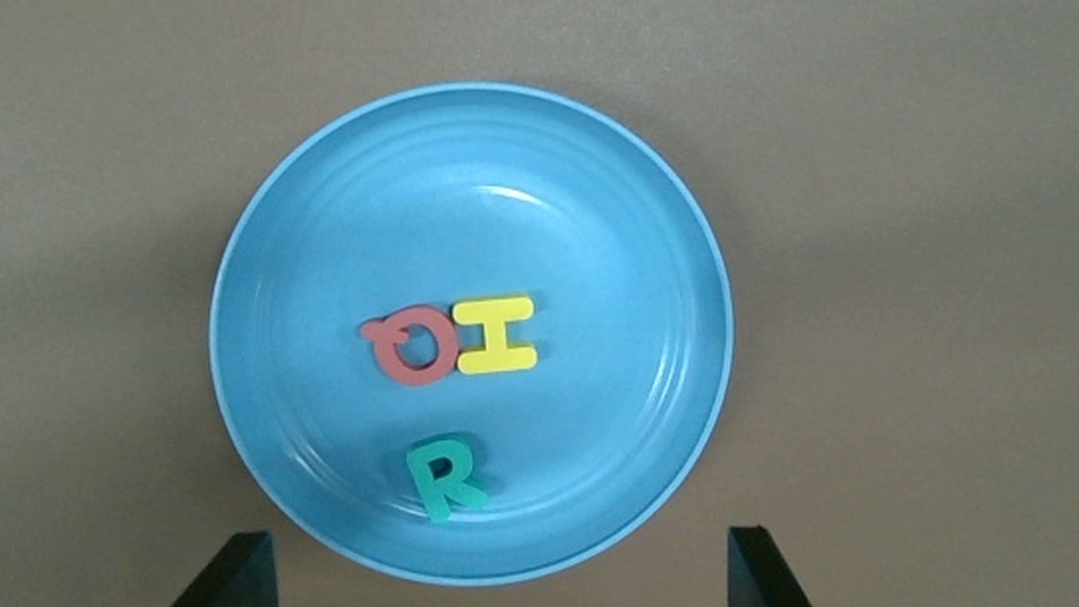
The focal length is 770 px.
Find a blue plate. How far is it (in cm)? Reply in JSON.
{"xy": [451, 195], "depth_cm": 30.0}
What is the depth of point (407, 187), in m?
0.30
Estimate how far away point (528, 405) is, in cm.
31.7
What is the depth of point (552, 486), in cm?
32.1
